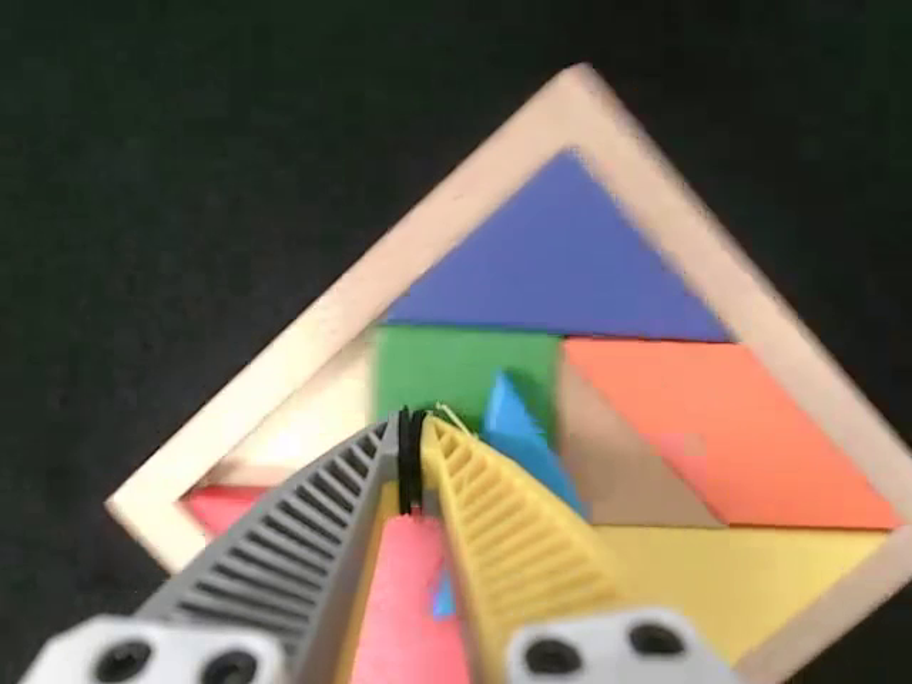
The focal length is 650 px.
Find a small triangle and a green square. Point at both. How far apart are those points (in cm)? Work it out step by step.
Small triangle: pixel (629, 488), depth ~ 12.8 cm
Green square: pixel (425, 366), depth ~ 12.8 cm
Gap across the image ~ 4.7 cm
Depth gap = 12.8 - 12.8 = 0.0 cm
Distance = sqrt(gap across the image**2 + depth gap**2) = sqrt(4.7**2 + 0.0**2) = 4.7 cm
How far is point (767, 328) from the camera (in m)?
0.12
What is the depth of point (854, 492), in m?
0.13
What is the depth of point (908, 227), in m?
0.13
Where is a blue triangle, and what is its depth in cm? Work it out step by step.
Pixel: (556, 262)
Opposite edges: (557, 332), (566, 151)
Size in pixels = sqrt((566 - 557)**2 + (332 - 151)**2) = 181 px
Physical size ~ 3.4 cm
Depth = focal length * physical size / size in pixels = 650 * 3.4 / 181 = 12.2 cm
